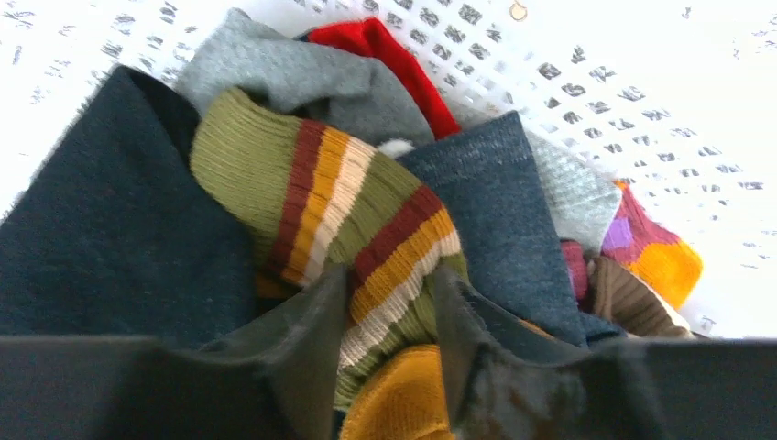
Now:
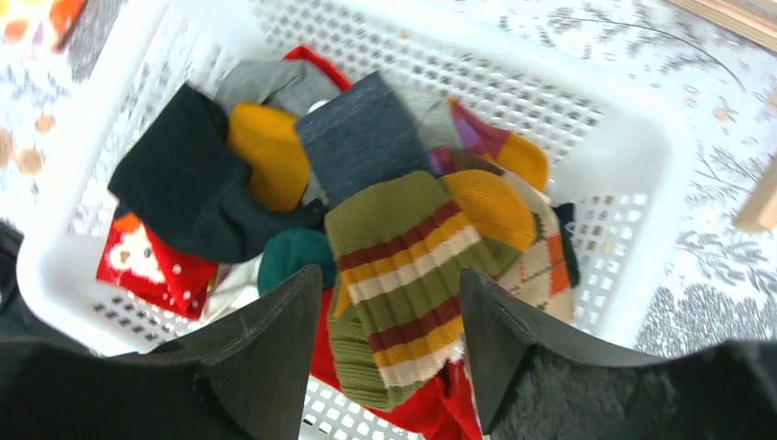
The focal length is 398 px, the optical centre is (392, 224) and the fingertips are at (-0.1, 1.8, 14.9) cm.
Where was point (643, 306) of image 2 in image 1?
out of view
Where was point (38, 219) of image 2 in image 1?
out of view
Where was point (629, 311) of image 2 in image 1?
out of view
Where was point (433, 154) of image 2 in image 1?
[568, 264]
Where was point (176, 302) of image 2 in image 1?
out of view
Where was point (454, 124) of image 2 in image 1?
[611, 222]
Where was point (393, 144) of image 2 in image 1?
[517, 248]
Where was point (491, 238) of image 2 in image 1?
out of view
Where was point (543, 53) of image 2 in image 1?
out of view
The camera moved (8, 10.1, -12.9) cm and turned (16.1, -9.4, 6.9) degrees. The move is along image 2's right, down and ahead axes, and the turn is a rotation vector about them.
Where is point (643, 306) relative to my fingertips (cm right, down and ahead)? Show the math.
Match in image 1: out of view, so can't triangulate
Depth by eye ≈ 20.4 cm
Right of the camera ≈ 13.1 cm
Down from the camera ≈ 4.3 cm
Offset = (right, down, depth) - fingertips = (13.1, 4.3, 20.4) - (-0.1, 1.8, 14.9) = (13.2, 2.5, 5.5) cm
Would closing now pinch that exact spot? no
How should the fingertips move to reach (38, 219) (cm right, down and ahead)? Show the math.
Match in image 1: out of view, so can't triangulate
Depth by eye ≈ 25.0 cm
Right of the camera ≈ -22.6 cm
Down from the camera ≈ -0.3 cm
Offset = (right, down, depth) - fingertips = (-22.6, -0.3, 25.0) - (-0.1, 1.8, 14.9) = (-22.5, -2.1, 10.1) cm
Would closing now pinch that exact spot? no
